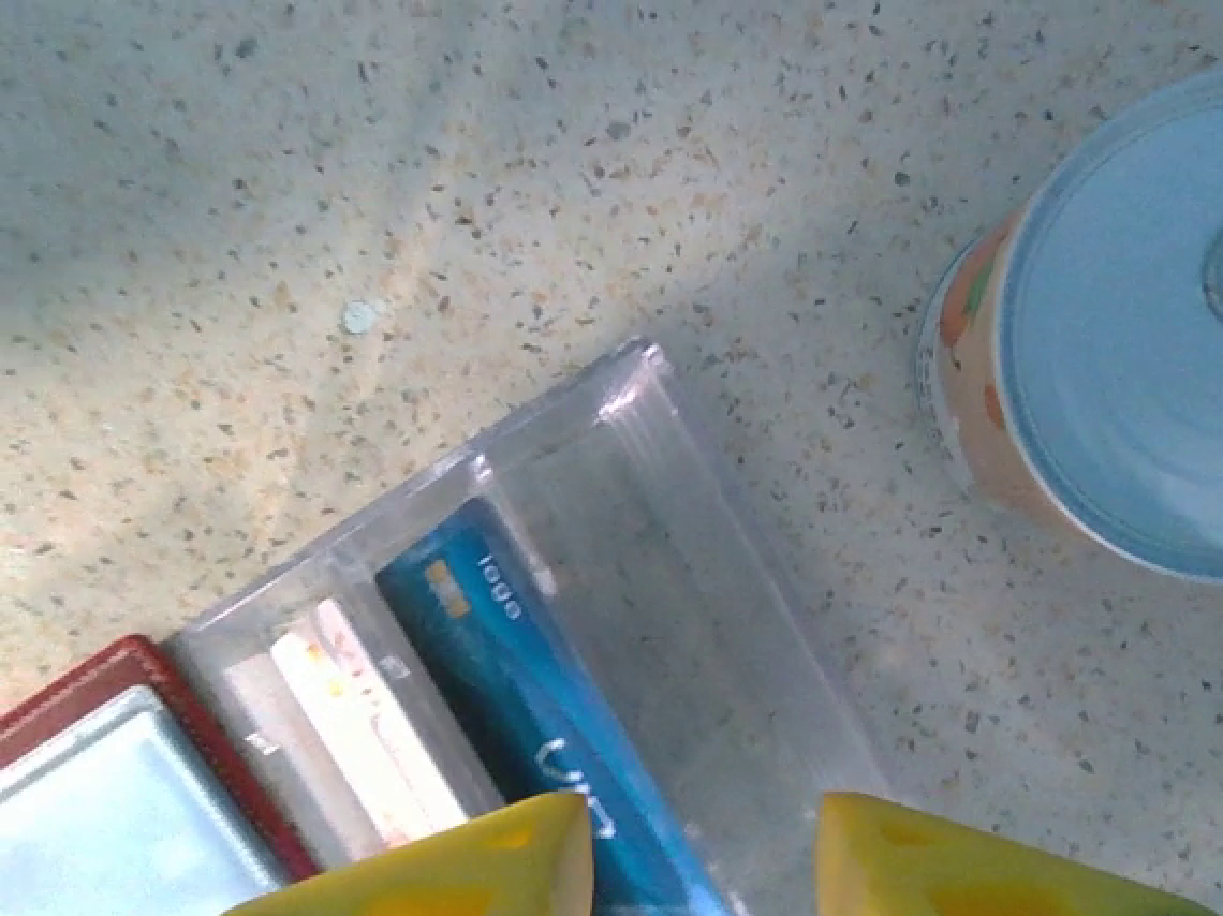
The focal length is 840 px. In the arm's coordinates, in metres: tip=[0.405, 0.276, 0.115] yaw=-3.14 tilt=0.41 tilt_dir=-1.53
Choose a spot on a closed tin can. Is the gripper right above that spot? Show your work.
Closed tin can: at (1181, 322)
Where the gripper would land: (707, 655)
Error right in the picture ≈ 0.072 m
Error up in the picture ≈ 0.062 m
Picture right, in the arm's axes = (cos(yaw), sin(yaw)) = (cos(-3.14), sin(-3.14)) = (-1.000, -0.002)
Picture up, in the arm's axes = (-sin(yaw), cos(yaw)) = (0.002, -1.000)
Move = error right × picture right + error up × picture up = 0.072 × (-1.000, -0.002) + 0.062 × (0.002, -1.000) = (-0.072, -0.062) m
New position = tip + move = (0.405, 0.276) + (-0.072, -0.062) = (0.333, 0.214) m
Distance to move = √((-0.072)² + (-0.062)²) = 0.095 m
Lined up (within 0.02 m)? 0.095 ≥ 0.02, so no
